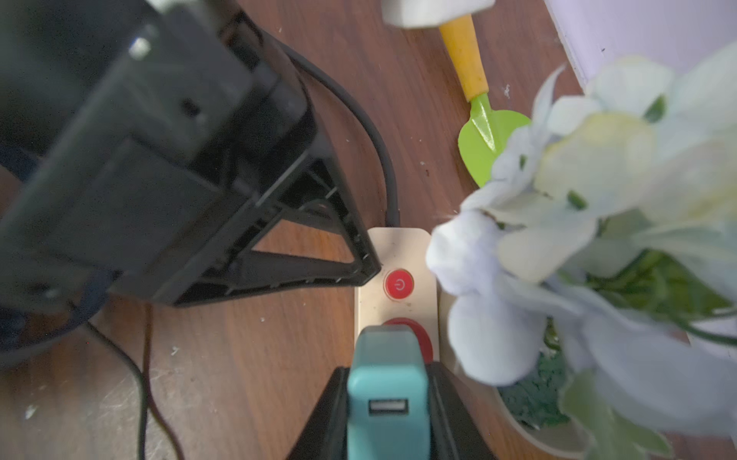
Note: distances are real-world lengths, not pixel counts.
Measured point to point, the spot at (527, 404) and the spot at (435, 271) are nine centimetres apart.
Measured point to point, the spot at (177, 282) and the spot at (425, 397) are eight centimetres apart.
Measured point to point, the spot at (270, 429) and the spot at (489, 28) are thirty-four centimetres apart.
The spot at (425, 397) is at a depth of seven centimetres.
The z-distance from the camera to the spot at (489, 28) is twenty-four centimetres.
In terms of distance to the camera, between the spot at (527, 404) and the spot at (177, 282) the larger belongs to the spot at (527, 404).
